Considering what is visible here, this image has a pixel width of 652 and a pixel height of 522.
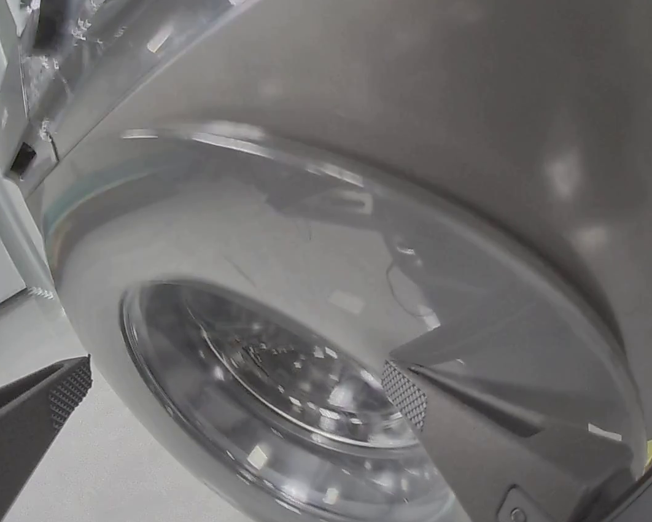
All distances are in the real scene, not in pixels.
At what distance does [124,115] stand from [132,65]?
0.076 ft

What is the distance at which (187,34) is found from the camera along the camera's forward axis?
0.262ft

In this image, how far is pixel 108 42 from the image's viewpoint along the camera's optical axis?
90mm

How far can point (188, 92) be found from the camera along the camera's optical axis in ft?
0.30

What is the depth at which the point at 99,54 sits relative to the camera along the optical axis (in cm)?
9.5

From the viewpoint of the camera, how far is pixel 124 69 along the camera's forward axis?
9.5 cm

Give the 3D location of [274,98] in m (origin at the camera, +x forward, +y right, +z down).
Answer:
(0.086, -0.013, -0.048)

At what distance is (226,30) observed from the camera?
0.08 metres

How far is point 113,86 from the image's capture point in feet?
0.33

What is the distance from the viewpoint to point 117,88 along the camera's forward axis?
10.1cm

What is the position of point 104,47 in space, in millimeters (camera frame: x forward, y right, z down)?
(92, -90, -89)

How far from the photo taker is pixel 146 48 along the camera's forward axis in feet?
0.28

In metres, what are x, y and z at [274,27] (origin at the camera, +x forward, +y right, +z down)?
(0.074, -0.011, -0.065)
